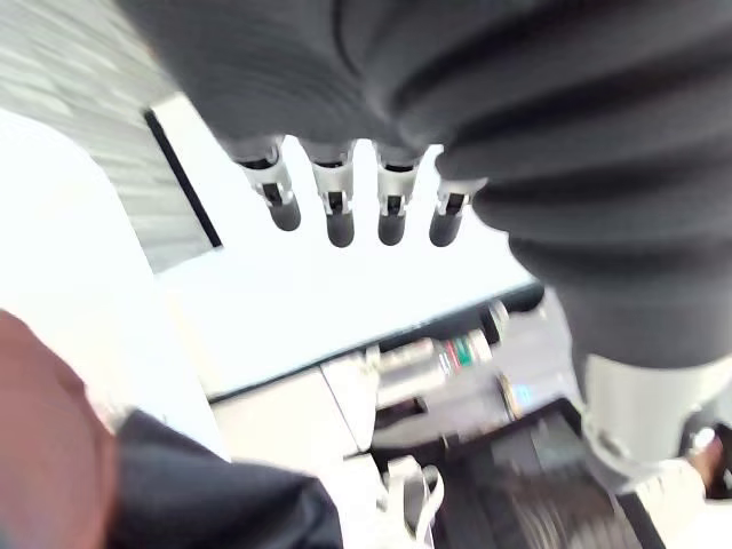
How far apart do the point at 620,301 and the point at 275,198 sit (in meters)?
0.132

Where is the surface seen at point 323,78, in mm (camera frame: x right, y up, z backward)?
(-11, 44, -74)

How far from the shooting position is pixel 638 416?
0.130 meters

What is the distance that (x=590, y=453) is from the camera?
17.0cm

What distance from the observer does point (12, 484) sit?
0.501ft

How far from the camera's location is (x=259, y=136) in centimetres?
10.4

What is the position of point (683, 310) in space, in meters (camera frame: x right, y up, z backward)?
(0.076, -0.006, -0.086)

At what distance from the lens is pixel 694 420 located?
0.133 m

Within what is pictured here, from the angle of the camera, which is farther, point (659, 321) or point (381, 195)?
point (381, 195)

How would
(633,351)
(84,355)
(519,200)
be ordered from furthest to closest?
1. (84,355)
2. (633,351)
3. (519,200)

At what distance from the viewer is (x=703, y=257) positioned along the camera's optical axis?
70mm

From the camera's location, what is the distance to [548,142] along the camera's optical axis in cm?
5.6

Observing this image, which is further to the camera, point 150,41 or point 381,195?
point 381,195

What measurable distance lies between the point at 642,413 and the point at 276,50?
0.162 metres

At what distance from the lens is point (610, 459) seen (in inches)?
6.31

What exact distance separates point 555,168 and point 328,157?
9.1 centimetres

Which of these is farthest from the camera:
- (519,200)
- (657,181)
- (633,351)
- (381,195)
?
(381,195)

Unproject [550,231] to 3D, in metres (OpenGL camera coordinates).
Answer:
(0.038, 0.012, -0.076)

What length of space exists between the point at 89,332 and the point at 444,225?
236 mm

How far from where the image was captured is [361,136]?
100 millimetres

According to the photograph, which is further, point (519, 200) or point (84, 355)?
point (84, 355)

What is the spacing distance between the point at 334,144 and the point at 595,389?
130 millimetres

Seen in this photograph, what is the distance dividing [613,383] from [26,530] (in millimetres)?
250
